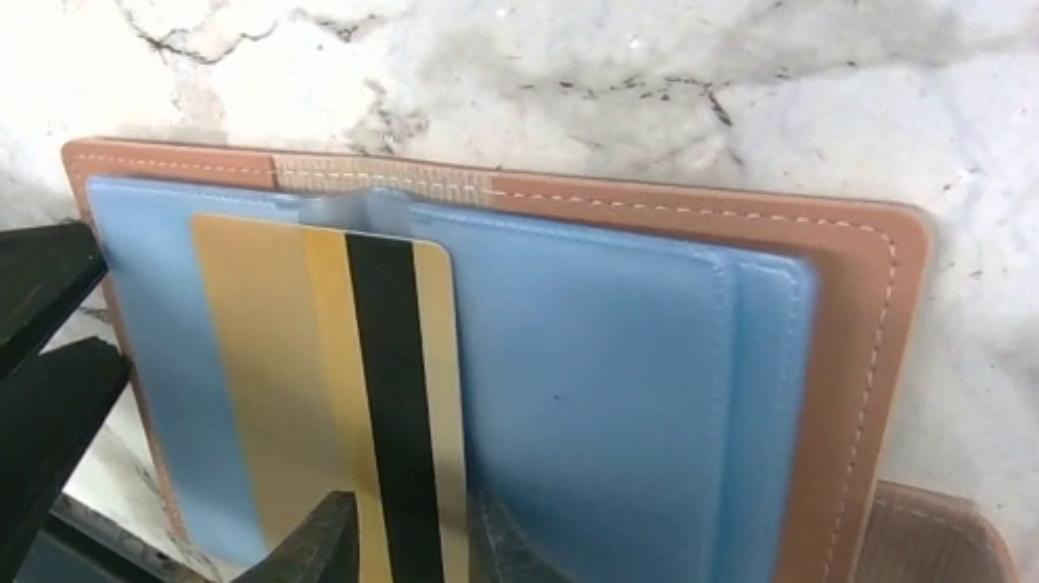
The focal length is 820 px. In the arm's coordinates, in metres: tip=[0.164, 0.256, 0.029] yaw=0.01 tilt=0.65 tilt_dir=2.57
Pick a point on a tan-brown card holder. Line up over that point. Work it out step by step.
Tan-brown card holder: at (933, 561)
Spot straight below the gripper: (426, 493)
Gap right in the image ≈ 0.081 m
Gap up in the image ≈ 0.012 m, after correcting for the viewing angle (in raw pixels, the point is below the landing spot)
Image right, in the arm's axes = (cos(yaw), sin(yaw)) = (cos(0.01), sin(0.01)) = (1.000, 0.010)
Image up, in the arm's axes = (-sin(yaw), cos(yaw)) = (-0.010, 1.000)
Move = gap right × image right + gap up × image up = 0.081 × (1.000, 0.010) + 0.012 × (-0.010, 1.000) = (0.081, 0.013) m
New position = tip + move = (0.164, 0.256) + (0.081, 0.013) = (0.245, 0.269) m
Length of the move = √(0.081² + 0.013²) = 0.082 m
Lined up before the move (within 0.02 m)? 0.082 ≥ 0.02, so no
